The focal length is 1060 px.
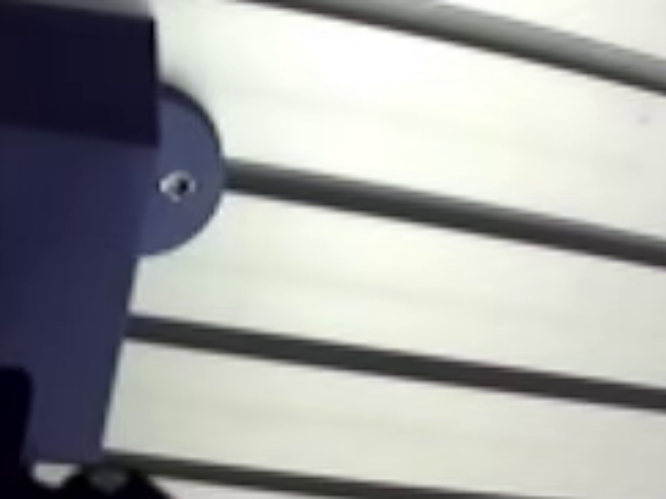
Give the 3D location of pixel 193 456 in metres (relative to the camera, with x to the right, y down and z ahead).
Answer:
(-0.041, 0.062, 0.308)

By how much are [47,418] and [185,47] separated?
0.093 meters

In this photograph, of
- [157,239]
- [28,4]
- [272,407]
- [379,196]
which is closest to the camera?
[28,4]

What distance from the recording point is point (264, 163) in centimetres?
26.2

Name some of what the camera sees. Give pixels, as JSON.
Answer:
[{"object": "screw", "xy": [174, 182]}]

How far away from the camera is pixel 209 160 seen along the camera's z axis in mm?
248

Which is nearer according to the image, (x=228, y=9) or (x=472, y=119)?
(x=228, y=9)

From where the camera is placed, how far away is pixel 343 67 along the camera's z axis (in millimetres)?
251

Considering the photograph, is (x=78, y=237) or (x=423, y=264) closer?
(x=78, y=237)

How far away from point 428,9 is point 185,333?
11.1 cm

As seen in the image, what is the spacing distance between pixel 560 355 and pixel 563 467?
0.154 feet

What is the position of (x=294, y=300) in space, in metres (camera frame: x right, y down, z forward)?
(-0.010, 0.014, 0.284)

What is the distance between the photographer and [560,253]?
11.40 inches

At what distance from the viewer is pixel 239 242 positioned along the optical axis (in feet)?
0.895

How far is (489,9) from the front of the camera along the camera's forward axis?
24.9 cm

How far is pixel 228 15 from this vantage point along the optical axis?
0.789 feet

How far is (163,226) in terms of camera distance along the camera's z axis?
0.837 ft
